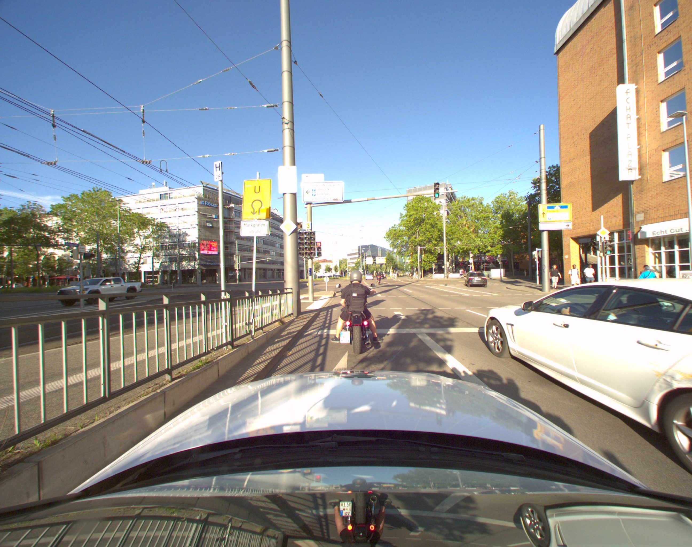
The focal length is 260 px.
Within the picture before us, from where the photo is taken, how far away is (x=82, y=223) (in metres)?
50.6

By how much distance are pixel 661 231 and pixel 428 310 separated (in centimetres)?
1509

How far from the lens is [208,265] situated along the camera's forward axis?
66.0 m

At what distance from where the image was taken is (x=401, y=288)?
2367 cm

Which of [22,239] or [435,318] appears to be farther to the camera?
[22,239]

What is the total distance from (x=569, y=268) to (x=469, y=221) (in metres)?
41.2

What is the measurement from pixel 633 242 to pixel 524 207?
5103 cm

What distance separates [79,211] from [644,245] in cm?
8228

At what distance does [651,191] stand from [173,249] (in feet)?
268

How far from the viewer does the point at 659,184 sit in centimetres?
1470

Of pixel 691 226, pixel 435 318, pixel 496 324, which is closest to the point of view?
pixel 496 324

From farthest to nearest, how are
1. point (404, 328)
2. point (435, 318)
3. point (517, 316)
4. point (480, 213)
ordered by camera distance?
point (480, 213), point (435, 318), point (404, 328), point (517, 316)

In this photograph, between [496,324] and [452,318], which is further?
[452,318]

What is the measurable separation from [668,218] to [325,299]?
19.5m

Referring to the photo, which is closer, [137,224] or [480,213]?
[137,224]

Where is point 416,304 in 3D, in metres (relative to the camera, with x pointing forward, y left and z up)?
(12.29, -3.13, -1.54)

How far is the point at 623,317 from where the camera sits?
2.67 m

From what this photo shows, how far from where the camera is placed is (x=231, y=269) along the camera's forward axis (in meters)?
74.5

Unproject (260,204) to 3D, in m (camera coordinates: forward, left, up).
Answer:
(5.47, 1.90, 1.41)

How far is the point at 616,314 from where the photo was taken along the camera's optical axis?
2.53 m

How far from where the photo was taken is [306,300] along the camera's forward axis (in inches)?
571

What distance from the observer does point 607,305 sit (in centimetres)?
287

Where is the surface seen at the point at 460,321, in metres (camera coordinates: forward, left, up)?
(8.03, -3.39, -1.50)
